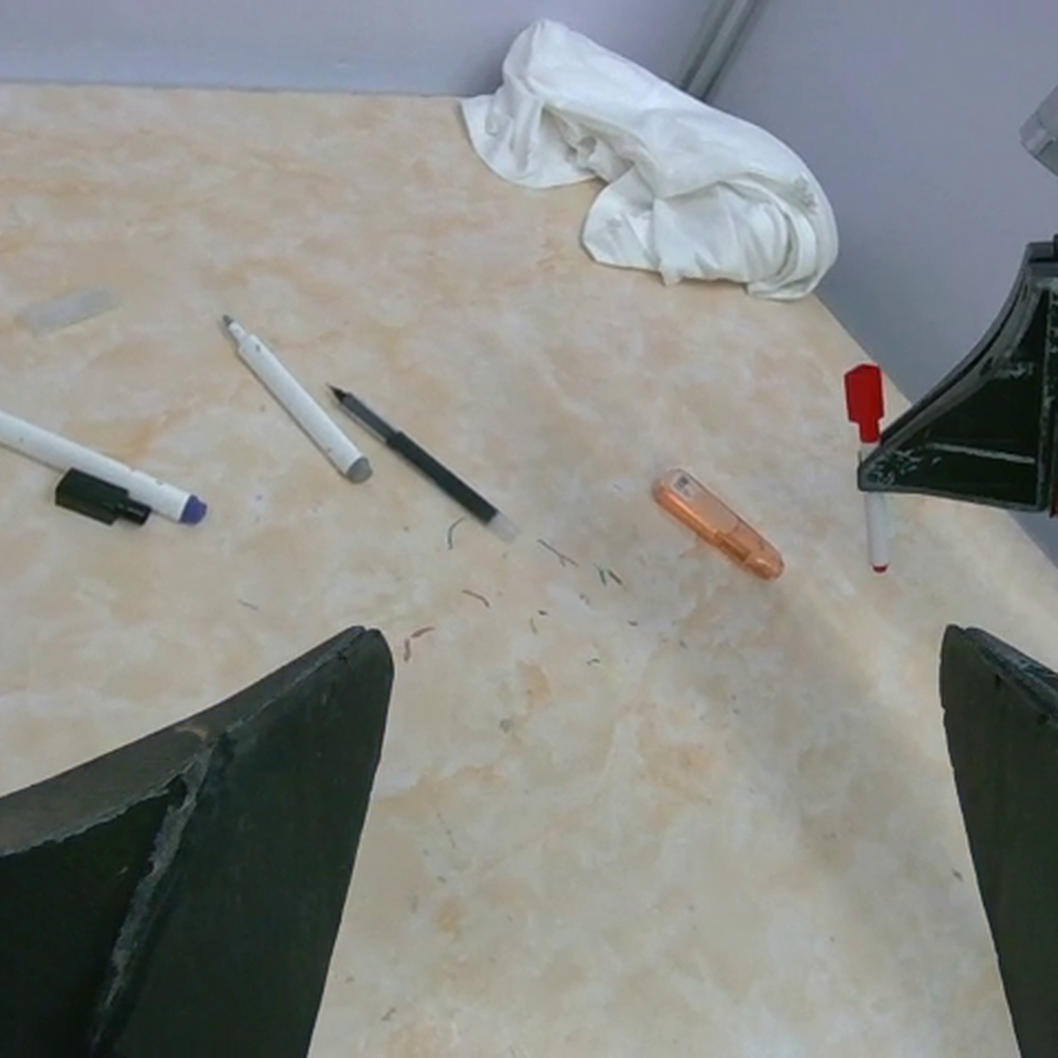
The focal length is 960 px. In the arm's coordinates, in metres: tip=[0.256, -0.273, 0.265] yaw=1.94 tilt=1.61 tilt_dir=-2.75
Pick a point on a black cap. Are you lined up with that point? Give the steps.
Black cap: at (93, 497)
Where the gripper would land if lowered straight down: (343, 1047)
Error right in the image ≈ -0.146 m
Error up in the image ≈ 0.180 m
Image right, in the arm's axes = (cos(yaw), sin(yaw)) = (cos(1.94), sin(1.94)) = (-0.361, 0.933)
Image up, in the arm's axes = (-sin(yaw), cos(yaw)) = (-0.933, -0.361)
Move = error right × image right + error up × image up = -0.146 × (-0.361, 0.933) + 0.180 × (-0.933, -0.361) = (-0.115, -0.201) m
New position = tip + move = (0.256, -0.273) + (-0.115, -0.201) = (0.141, -0.474) m
Distance to move = √((-0.115)² + (-0.201)²) = 0.232 m
Lined up (within 0.02 m)? 0.232 ≥ 0.02, so no
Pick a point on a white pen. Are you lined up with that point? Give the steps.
White pen: at (254, 353)
Where the gripper would land if lowered straight down: (343, 1047)
Error right in the image ≈ -0.114 m
Error up in the image ≈ 0.291 m
Image right, in the arm's axes = (cos(yaw), sin(yaw)) = (cos(1.94), sin(1.94)) = (-0.361, 0.933)
Image up, in the arm's axes = (-sin(yaw), cos(yaw)) = (-0.933, -0.361)
Move = error right × image right + error up × image up = -0.114 × (-0.361, 0.933) + 0.291 × (-0.933, -0.361) = (-0.230, -0.211) m
New position = tip + move = (0.256, -0.273) + (-0.230, -0.211) = (0.026, -0.484) m
Distance to move = √((-0.230)² + (-0.211)²) = 0.312 m
Lined up (within 0.02 m)? 0.312 ≥ 0.02, so no
